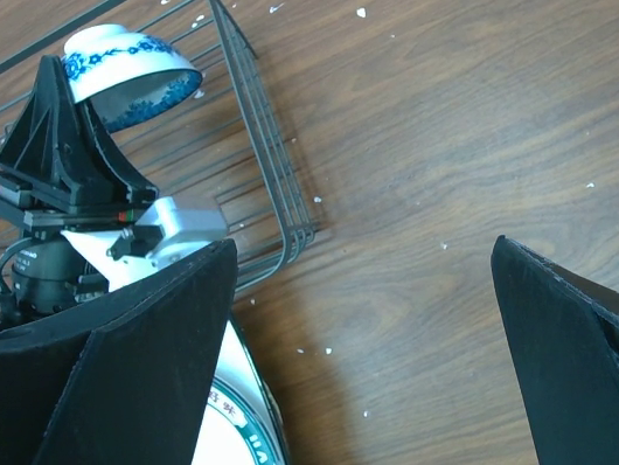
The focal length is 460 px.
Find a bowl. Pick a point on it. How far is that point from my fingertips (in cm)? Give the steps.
Where the fingertips would meet: at (362, 247), depth ≈ 14.9 cm
Bowl: at (132, 76), depth ≈ 30.9 cm
Forward = object depth − fingertip depth = 30.9 − 14.9 = 16.0 cm
Right of the fingertips ≈ -15.7 cm
Down from the fingertips ≈ -9.6 cm
Straight-line distance = √(forward² + right² + down²) = √(16.0² + (-15.7)² + (-9.6)²) = 24.4 cm
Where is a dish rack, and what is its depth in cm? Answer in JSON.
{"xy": [215, 146], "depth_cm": 45.9}
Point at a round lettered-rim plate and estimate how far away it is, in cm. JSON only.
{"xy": [231, 432], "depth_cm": 36.1}
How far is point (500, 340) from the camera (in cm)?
38.2
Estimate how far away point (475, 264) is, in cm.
39.1
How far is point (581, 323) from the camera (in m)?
0.088
